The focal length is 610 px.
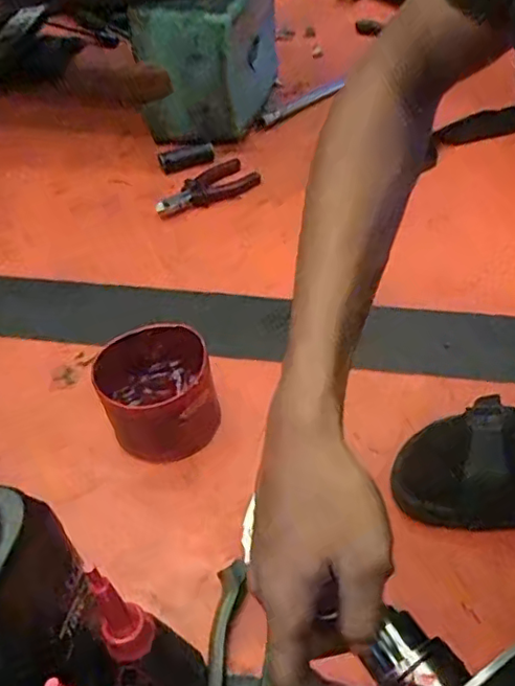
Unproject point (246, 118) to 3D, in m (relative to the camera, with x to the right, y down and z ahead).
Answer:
(-0.016, -0.367, 1.023)

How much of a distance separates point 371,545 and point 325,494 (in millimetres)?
31

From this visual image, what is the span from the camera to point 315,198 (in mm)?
359

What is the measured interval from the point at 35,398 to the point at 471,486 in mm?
427

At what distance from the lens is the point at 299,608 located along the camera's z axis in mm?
273

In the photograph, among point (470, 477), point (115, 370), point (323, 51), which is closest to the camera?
point (470, 477)

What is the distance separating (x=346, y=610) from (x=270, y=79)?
101.8 cm

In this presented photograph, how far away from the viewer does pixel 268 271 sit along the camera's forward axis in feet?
2.439

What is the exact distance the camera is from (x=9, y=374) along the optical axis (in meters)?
0.665

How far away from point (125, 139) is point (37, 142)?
0.136 m

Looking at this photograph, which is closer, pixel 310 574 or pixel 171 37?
pixel 310 574

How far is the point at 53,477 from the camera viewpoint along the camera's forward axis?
55.5 centimetres

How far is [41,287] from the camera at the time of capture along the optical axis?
2.522 ft

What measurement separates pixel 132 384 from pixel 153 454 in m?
0.072

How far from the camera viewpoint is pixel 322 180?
1.179 feet

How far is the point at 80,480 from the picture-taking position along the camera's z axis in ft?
1.819

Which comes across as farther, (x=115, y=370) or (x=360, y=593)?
(x=115, y=370)

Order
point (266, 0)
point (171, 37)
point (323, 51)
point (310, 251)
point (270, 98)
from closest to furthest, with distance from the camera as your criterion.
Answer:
point (310, 251), point (171, 37), point (266, 0), point (270, 98), point (323, 51)

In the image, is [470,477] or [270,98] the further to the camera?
[270,98]

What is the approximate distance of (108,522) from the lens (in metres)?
0.521

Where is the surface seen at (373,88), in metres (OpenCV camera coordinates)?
(0.068, -0.148, 0.358)

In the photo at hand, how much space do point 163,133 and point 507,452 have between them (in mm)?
719

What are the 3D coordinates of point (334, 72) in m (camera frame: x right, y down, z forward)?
(0.159, -0.549, 1.256)
